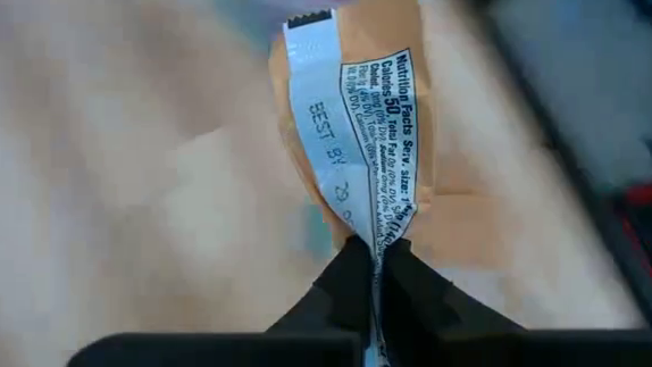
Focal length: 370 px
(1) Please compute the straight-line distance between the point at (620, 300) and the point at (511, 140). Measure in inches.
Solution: 8.5 in
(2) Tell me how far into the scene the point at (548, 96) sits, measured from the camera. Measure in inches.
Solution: 16.3 in
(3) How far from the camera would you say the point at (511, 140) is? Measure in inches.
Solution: 15.7 in
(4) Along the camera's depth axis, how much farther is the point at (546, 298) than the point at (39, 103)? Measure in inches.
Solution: 3.6 in
